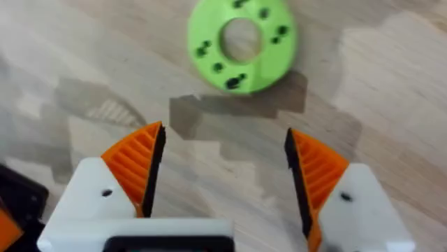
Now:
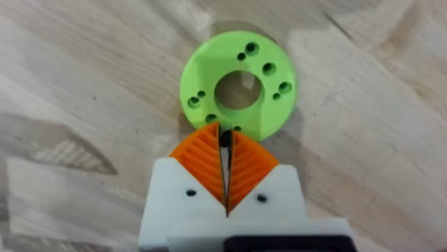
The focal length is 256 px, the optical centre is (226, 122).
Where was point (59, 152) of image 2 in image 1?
[104, 110]
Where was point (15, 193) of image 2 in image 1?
[75, 147]
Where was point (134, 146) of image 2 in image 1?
[160, 102]
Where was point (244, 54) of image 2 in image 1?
[239, 2]
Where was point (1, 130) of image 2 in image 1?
[63, 93]
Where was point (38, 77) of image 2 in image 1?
[85, 45]
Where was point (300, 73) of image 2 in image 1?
[304, 19]
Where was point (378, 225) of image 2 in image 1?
[414, 185]
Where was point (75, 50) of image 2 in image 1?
[110, 19]
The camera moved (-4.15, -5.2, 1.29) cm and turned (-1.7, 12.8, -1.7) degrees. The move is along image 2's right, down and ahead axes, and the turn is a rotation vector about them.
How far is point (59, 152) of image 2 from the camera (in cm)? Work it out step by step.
Match in image 1: (104, 110)
Lens distortion: small
Without the rotation = (104, 110) rotated by (1.7, -12.8, 1.7) degrees = (24, 95)
Shift in y = 95 − 152 = -57 px
Pixels from centre = 95 − 122 = -27 px
Depth = (focal length × move down − pixels from centre × move ahead) ÷ shift = (256 × (-5.2) − (-27) × 1.29) ÷ (-57) = (-1331.2 − (-34.83)) ÷ (-57) = -1296.37 ÷ (-57) = 22.7 cm
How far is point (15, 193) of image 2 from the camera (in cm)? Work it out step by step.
Match in image 1: (75, 147)
Lens distortion: small
Without the rotation = (75, 147) rotated by (1.7, -12.8, 1.7) degrees = (-16, 137)
Shift in y = 137 − 193 = -56 px
Pixels from centre = 137 − 122 = 15 px
Depth = (focal length × move down − pixels from centre × move ahead) ÷ shift = (256 × (-5.2) − 15 × 1.29) ÷ (-56) = (-1331.2 − 19.35) ÷ (-56) = -1350.55 ÷ (-56) = 24.1 cm
